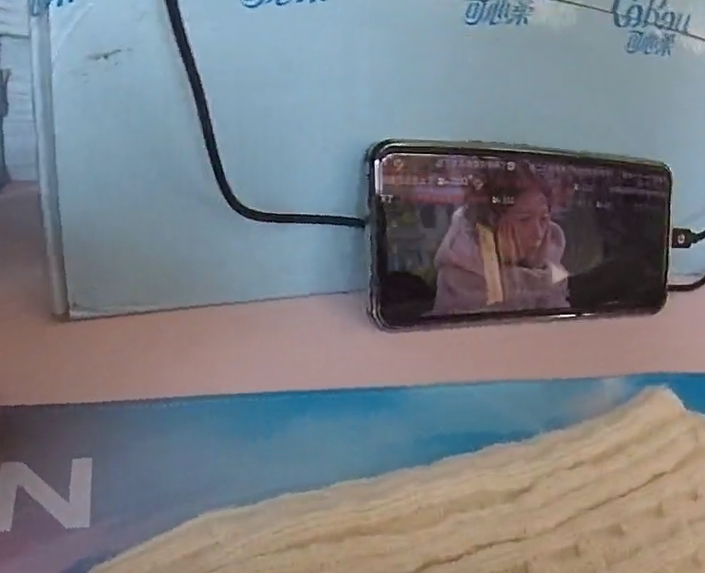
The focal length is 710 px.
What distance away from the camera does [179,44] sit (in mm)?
233

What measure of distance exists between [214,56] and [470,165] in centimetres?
11.2

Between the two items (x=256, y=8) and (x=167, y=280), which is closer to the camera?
(x=256, y=8)

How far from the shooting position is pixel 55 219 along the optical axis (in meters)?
0.248

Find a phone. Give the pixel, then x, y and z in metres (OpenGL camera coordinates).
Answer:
[517,234], at (0.071, 0.024, -0.303)

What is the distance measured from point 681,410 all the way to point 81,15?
24.6 centimetres

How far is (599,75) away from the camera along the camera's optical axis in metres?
0.304

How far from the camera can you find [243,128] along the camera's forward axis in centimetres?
25.8

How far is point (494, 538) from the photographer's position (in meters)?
0.162

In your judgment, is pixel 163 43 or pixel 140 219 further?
pixel 140 219

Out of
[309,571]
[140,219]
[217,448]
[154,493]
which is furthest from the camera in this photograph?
[140,219]

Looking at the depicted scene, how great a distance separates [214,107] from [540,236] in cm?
15.0

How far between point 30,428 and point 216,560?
0.323 ft

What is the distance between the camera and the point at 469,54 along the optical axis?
0.277 meters

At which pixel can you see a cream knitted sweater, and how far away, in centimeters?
(563, 528), 17.0 centimeters

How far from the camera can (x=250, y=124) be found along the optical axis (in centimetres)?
25.9

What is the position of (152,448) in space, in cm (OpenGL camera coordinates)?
(-6.1, -4.9, -20.7)

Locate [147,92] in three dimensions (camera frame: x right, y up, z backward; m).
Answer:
(-0.070, 0.071, -0.238)

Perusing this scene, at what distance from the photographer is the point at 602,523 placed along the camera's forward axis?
0.178m
